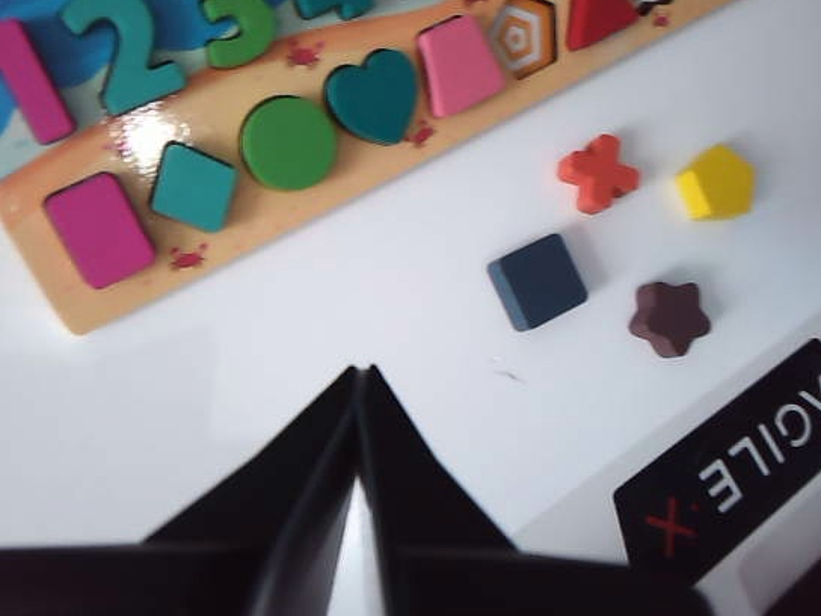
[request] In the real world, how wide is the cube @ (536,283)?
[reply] 3.5 cm
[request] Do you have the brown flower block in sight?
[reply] Yes
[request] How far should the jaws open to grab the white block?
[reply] Not in the image
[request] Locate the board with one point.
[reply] (83,317)
